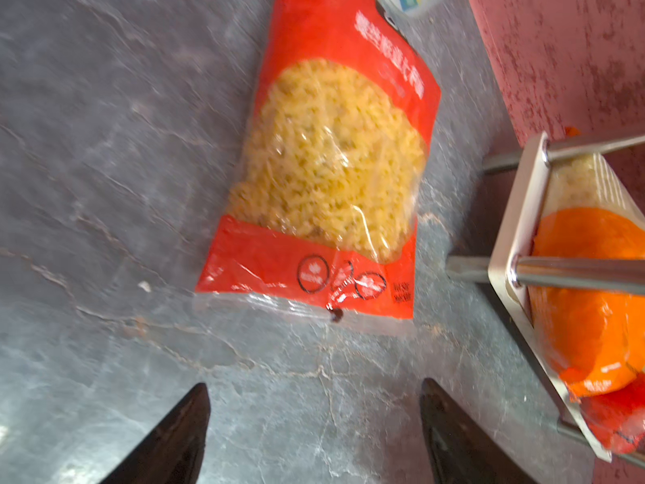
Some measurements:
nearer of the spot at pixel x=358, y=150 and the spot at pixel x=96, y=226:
spot at pixel x=96, y=226
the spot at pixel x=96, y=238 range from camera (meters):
0.13
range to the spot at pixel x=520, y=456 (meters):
0.41
